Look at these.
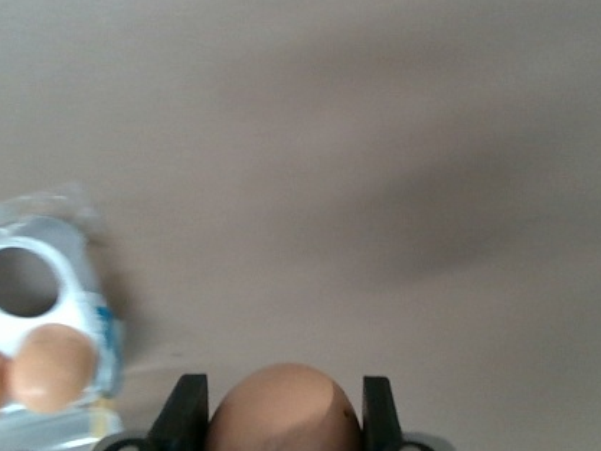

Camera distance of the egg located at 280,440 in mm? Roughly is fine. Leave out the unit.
140
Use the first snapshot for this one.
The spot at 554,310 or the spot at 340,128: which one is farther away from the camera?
spot at 554,310
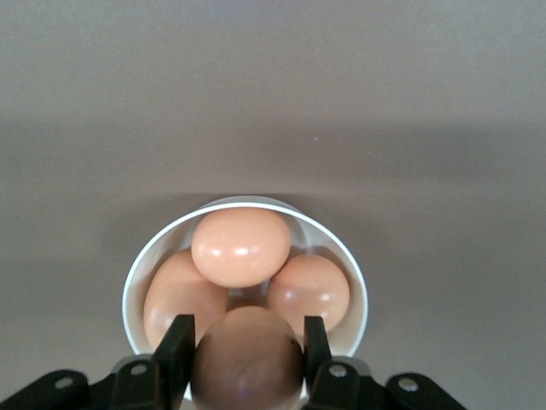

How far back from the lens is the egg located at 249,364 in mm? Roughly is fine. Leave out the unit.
139
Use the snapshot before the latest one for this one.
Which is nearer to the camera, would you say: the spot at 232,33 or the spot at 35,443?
spot at 232,33
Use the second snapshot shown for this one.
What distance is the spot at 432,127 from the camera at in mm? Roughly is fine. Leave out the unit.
210
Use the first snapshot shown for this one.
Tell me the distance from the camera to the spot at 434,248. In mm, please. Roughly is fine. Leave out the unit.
318
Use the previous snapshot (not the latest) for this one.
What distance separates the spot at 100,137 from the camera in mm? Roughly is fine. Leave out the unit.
285
